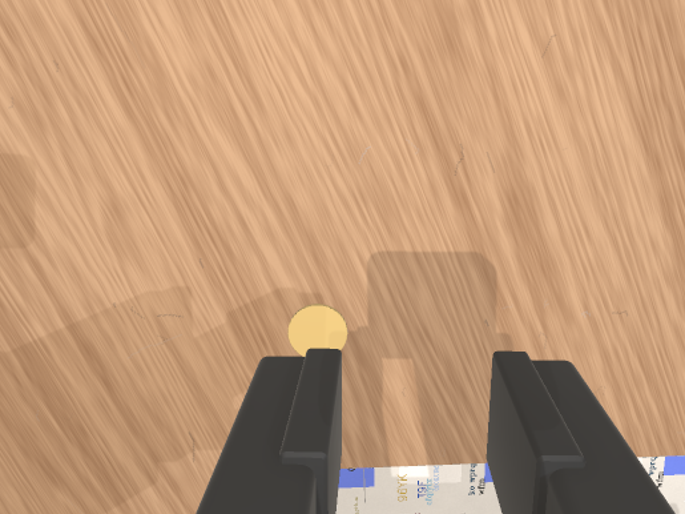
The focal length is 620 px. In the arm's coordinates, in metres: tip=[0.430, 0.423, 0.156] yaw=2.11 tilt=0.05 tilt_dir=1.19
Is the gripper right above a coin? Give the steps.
Coin: at (317, 329)
Going straight down, the gripper lands at: (387, 228)
Error right in the picture ≈ -0.026 m
Error up in the picture ≈ -0.039 m
Picture right, in the arm's axes = (cos(yaw), sin(yaw)) = (cos(2.11), sin(2.11)) = (-0.513, 0.858)
Picture up, in the arm's axes = (-sin(yaw), cos(yaw)) = (-0.858, -0.513)
Move = error right × picture right + error up × picture up = -0.026 × (-0.513, 0.858) + (-0.039) × (-0.858, -0.513) = (0.047, -0.002) m
Goal = tip + move = (0.430, 0.423) + (0.047, -0.002) = (0.477, 0.421) m
Length of the move = √(0.047² + (-0.002)²) = 0.047 m
Lined up (within 0.02 m)? 0.047 ≥ 0.02, so no
